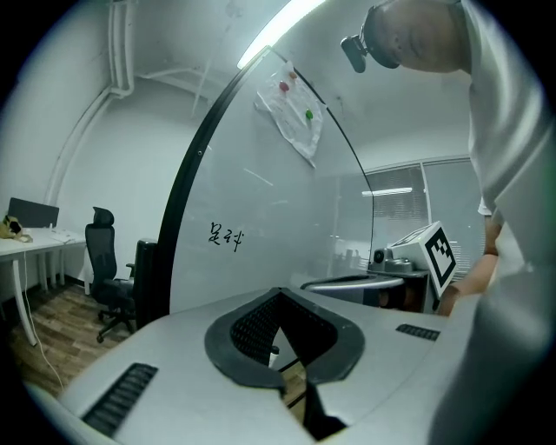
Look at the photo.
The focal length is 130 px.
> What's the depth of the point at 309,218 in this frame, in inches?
around 11.7 inches
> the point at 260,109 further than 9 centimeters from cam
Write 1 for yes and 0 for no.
1
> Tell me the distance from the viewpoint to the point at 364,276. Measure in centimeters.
around 15.1 centimeters
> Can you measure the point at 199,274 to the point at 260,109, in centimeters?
around 28.1 centimeters
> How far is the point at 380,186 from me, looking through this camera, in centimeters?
around 147.6 centimeters
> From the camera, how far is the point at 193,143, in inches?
around 5.2 inches
